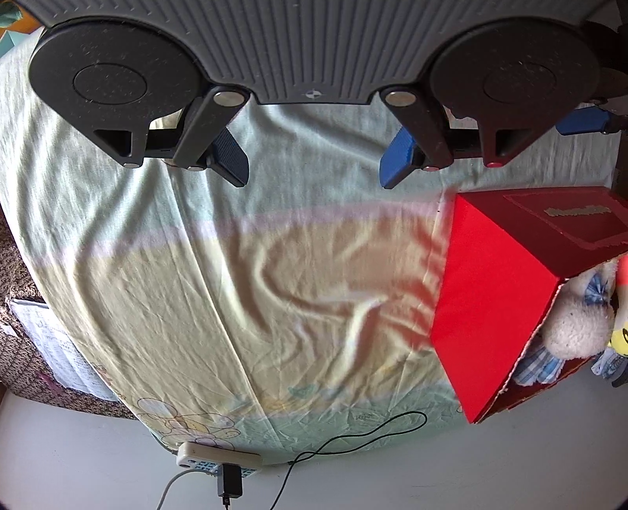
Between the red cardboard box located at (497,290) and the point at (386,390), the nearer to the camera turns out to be the red cardboard box located at (497,290).
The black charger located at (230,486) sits 39cm from the camera.
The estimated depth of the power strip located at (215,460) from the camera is 42cm.
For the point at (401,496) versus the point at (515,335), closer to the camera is the point at (515,335).
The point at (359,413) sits 42cm from the camera.
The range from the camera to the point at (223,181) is 20cm.
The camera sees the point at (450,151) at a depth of 8cm.
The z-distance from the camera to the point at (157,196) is 20cm.
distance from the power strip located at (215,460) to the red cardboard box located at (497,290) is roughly 53cm
